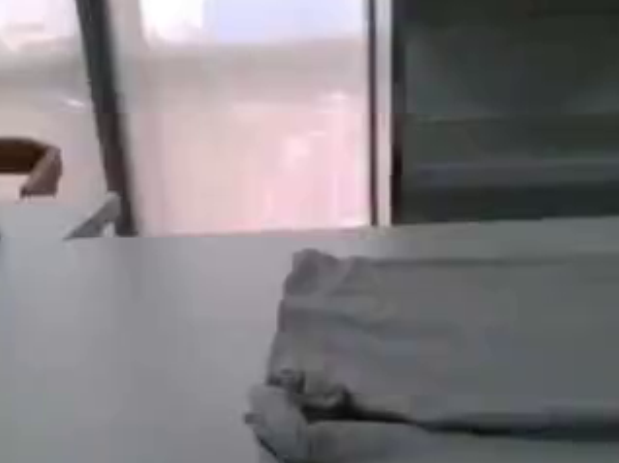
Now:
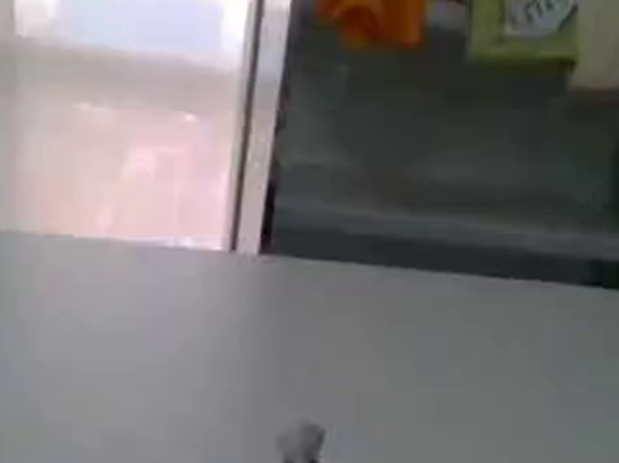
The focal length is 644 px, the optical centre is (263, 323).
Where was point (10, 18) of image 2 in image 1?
[141, 36]
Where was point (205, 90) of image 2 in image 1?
[330, 66]
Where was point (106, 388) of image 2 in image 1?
[186, 383]
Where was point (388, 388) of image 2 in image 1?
[496, 357]
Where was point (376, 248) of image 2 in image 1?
[533, 200]
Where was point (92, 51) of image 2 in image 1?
[216, 50]
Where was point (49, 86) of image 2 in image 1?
[181, 93]
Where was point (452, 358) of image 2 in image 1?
[583, 315]
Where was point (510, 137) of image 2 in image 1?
out of view
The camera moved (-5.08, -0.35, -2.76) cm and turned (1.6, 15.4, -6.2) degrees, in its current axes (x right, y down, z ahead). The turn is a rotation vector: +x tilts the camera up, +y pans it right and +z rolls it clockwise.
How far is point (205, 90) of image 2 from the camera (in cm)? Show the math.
Same point in image 1: (330, 66)
Lens distortion: small
Corrected for the turn = (330, 66) rotated by (-1.6, -15.4, 6.2) degrees = (183, 85)
Parallax in x = 183 − 205 = -22 px
Pixels from centre = 183 − 263 = -80 px
Depth = (focal length × move right − pixels from centre × move ahead) / parallax = (644 × (-5.08) − (-80) × (-2.76)) / (-22) = (-3271.52 − 220.8) / (-22) = -3492.32 / (-22) = 158.7 cm
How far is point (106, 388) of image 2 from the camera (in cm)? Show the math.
Same point in image 1: (186, 383)
Lens distortion: small
Corrected for the turn = (186, 383) rotated by (-1.6, -15.4, 6.2) degrees = (-8, 387)
Parallax in x = -8 − 106 = -114 px
Pixels from centre = -8 − 263 = -271 px
Depth = (focal length × move right − pixels from centre × move ahead) / parallax = (644 × (-5.08) − (-271) × (-2.76)) / (-114) = (-3271.52 − 747.96) / (-114) = -4019.48 / (-114) = 35.3 cm
